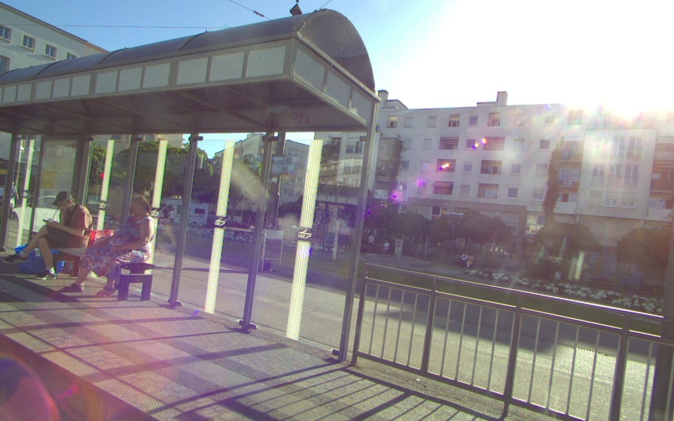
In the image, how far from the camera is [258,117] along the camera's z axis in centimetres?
500

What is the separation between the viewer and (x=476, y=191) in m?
51.3

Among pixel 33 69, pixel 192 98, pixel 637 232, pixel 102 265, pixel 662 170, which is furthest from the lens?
pixel 662 170

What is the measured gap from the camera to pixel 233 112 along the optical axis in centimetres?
516

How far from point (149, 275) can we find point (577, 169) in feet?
170

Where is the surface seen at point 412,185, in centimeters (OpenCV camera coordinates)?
(1004, -322, 5569)

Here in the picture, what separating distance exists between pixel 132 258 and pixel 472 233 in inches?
1448

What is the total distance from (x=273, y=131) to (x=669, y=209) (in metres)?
53.8

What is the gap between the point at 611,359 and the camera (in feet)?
22.6

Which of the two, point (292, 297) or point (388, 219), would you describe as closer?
point (292, 297)

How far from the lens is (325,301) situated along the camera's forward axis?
8.54m

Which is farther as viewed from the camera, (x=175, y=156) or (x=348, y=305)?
(x=175, y=156)

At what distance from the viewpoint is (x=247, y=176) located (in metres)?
77.9

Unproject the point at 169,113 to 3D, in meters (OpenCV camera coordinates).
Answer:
(-2.31, -1.28, 5.79)

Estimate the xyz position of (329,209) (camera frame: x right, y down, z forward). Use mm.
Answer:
(-621, -61, 34912)

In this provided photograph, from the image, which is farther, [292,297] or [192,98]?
[292,297]

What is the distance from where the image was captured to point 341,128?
4274mm

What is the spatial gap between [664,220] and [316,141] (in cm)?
4929

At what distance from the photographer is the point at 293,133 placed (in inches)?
185

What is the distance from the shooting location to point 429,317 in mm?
8666

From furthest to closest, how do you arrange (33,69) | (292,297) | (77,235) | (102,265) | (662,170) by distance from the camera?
(662,170) > (292,297) > (77,235) > (33,69) > (102,265)

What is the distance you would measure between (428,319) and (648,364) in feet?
12.4

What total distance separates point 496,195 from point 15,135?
49079 millimetres
